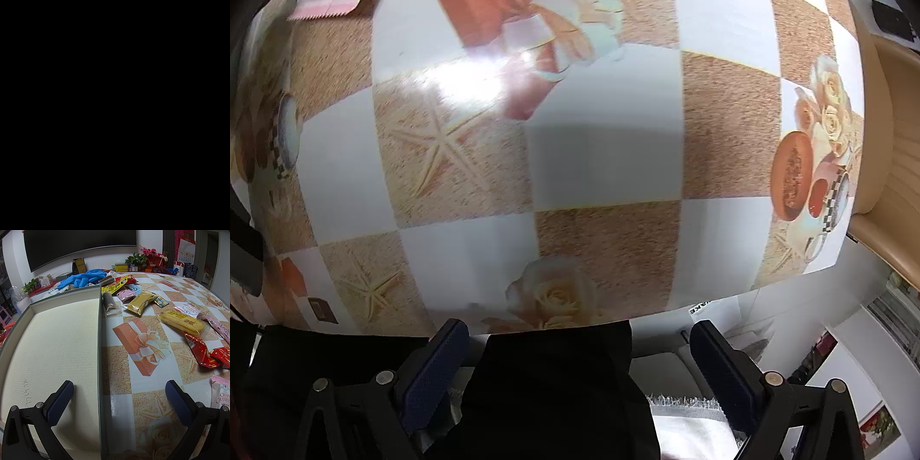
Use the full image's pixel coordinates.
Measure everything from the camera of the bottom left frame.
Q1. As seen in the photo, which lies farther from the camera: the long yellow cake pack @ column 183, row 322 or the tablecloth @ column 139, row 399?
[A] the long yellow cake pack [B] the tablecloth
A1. A

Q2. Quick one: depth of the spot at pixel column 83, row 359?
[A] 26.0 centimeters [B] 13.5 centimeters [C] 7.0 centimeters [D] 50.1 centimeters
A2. B

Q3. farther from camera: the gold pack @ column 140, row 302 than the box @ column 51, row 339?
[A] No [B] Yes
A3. B

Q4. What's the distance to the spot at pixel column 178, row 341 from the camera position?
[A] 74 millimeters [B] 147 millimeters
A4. B

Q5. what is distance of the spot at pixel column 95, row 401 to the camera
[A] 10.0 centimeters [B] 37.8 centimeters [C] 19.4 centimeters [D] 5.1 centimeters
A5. A

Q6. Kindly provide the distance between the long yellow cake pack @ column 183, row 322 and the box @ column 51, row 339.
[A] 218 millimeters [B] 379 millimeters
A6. A

